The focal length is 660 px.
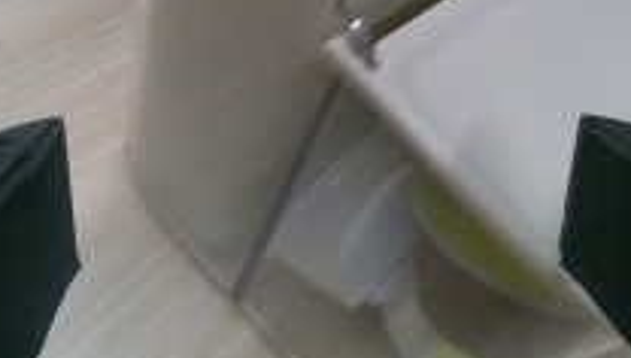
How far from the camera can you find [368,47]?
11.5 centimetres

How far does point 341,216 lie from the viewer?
0.167 meters

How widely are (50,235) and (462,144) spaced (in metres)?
0.073

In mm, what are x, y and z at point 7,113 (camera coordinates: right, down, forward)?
(-110, -23, 225)

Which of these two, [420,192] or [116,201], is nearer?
[420,192]

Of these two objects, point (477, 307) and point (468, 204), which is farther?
point (477, 307)

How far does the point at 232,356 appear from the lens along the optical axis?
207 millimetres

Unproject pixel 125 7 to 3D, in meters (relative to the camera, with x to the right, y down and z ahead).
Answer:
(-0.081, -0.073, 0.268)

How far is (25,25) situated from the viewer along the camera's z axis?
9.73 inches

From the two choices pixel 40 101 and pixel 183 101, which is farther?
pixel 40 101

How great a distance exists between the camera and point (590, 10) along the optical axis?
15.7 cm

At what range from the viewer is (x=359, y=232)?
0.168 m

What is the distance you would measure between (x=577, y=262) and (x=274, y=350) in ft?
0.431

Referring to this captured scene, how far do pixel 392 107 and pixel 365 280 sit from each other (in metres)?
0.069

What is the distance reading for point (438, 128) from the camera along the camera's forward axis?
122 millimetres

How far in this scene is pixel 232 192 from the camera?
0.576ft

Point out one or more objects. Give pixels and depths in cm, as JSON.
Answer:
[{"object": "sloped cream lid", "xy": [617, 53], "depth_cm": 15.3}]

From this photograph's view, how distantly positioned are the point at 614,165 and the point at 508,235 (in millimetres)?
33
